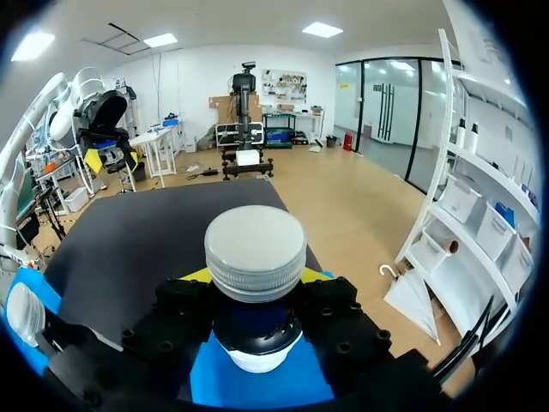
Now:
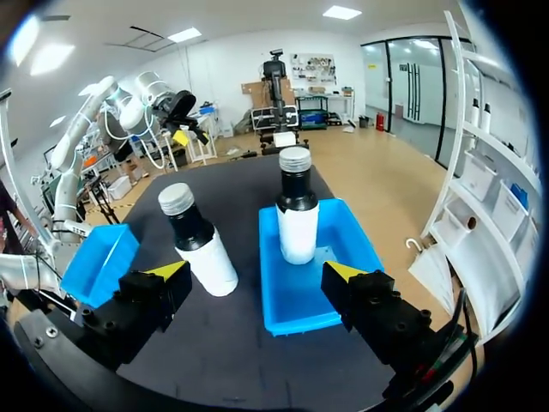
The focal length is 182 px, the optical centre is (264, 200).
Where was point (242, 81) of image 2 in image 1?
[210, 94]
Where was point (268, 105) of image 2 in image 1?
[233, 120]
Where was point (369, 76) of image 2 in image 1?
[340, 96]
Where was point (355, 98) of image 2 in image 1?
[324, 117]
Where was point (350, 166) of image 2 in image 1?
[316, 188]
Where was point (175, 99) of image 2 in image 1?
[99, 102]
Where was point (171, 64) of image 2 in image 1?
[142, 70]
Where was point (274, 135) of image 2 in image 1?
[237, 152]
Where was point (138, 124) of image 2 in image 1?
[66, 136]
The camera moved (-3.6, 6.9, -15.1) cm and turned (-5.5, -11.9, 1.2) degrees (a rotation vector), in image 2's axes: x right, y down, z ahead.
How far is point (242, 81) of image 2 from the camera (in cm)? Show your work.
Same point in image 1: (210, 94)
Lens distortion: too large to triangulate
Depth by eye ≈ 350.0 cm
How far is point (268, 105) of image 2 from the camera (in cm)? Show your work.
Same point in image 1: (233, 120)
Lens distortion: too large to triangulate
Depth by eye ≈ 357.2 cm
